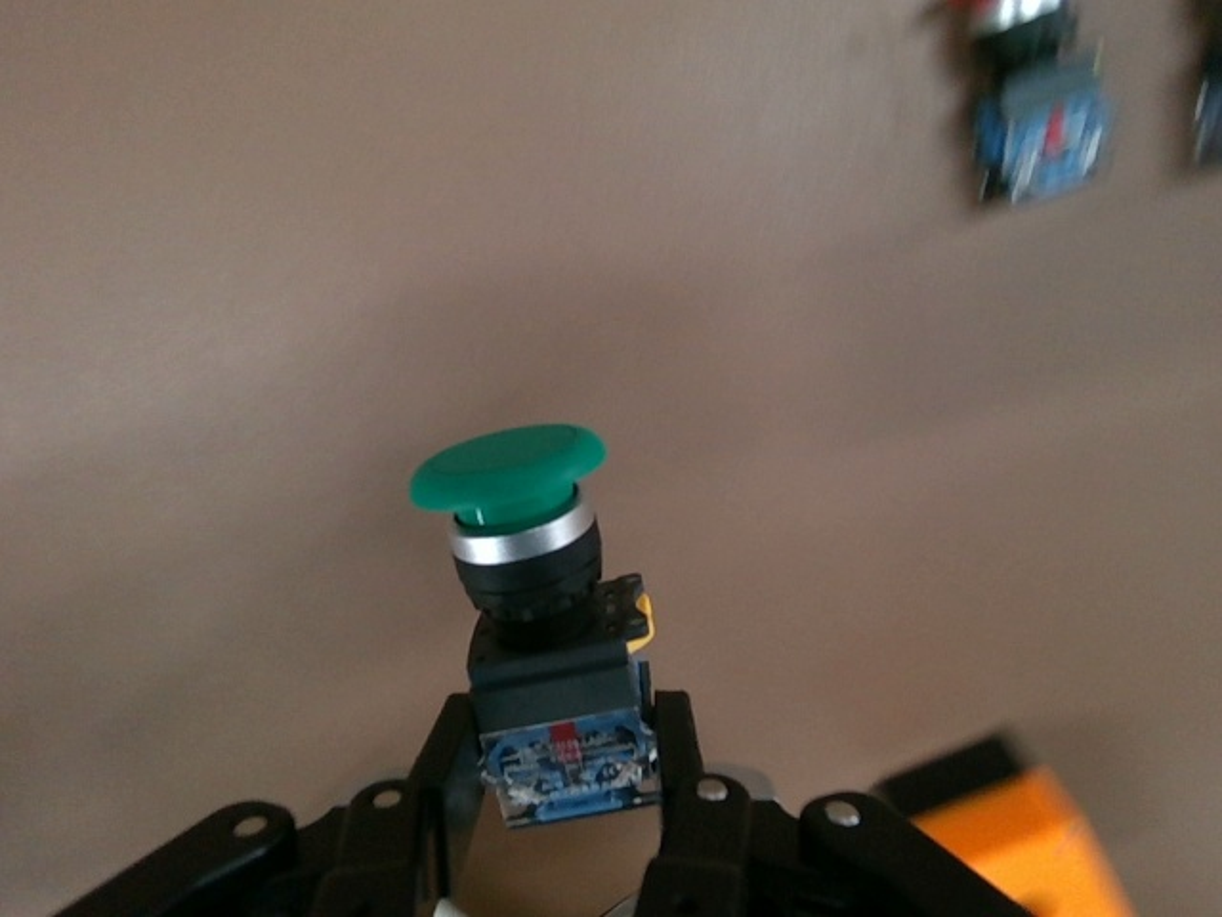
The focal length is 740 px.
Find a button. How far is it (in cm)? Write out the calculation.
Pixel: (510, 480)
Edges: (410, 479), (590, 472)
Size in the image = sqrt((590 - 410)^2 + (479 - 472)^2) = 180 px
True size: about 3.6 cm
Depth = focal length * true size / size in the image = 740 * 3.6 / 180 = 14.8 cm
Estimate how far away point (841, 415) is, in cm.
31.3
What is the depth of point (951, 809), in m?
0.342
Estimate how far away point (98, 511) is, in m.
0.340
